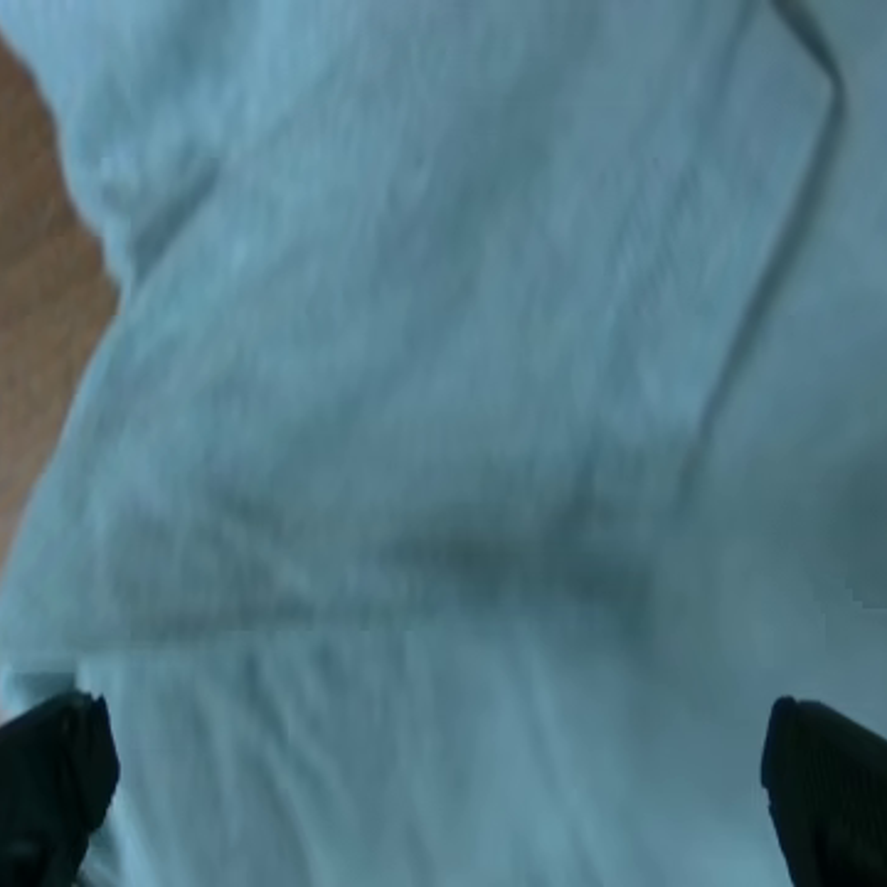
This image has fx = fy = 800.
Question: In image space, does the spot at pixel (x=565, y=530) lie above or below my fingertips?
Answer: above

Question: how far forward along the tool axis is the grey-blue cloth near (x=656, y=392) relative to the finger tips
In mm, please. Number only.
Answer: 50

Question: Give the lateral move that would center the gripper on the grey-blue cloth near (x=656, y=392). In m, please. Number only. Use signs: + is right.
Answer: 0.035

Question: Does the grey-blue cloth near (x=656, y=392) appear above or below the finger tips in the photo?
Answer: above

